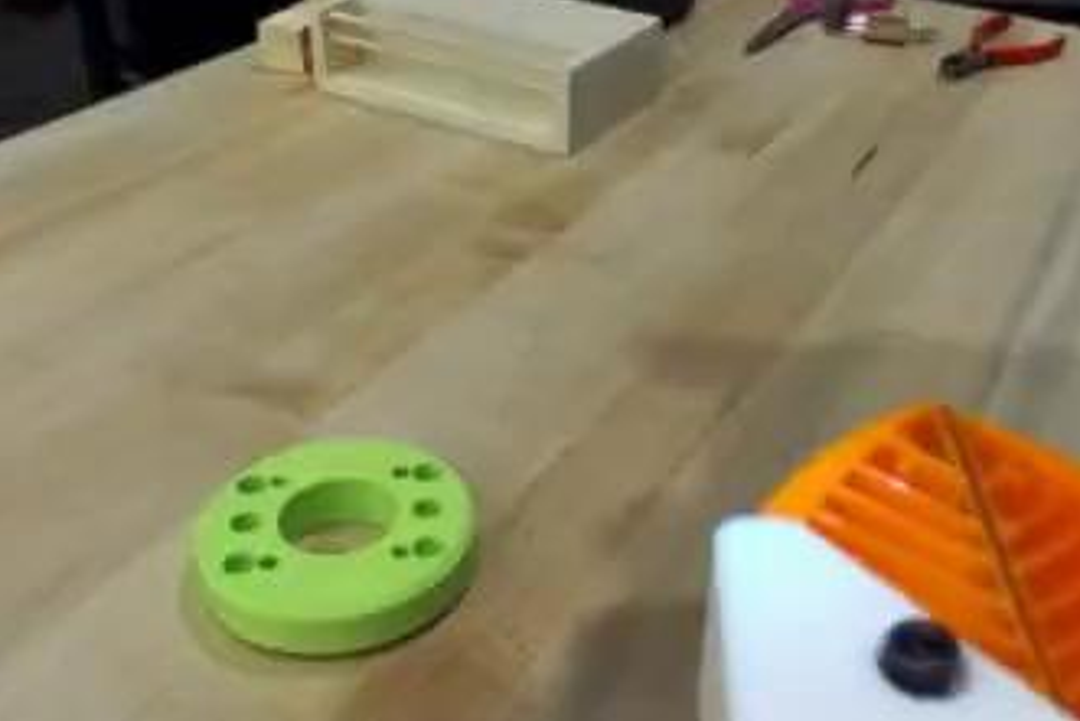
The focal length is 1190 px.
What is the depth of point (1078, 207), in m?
0.657
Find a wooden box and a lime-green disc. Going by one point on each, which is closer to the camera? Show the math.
Wooden box: at (513, 63), depth ≈ 68.7 cm
Lime-green disc: at (331, 539), depth ≈ 40.1 cm
Compare the depths: 40.1 < 68.7
Closer: lime-green disc
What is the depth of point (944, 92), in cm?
79.2
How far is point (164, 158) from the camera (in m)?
0.650
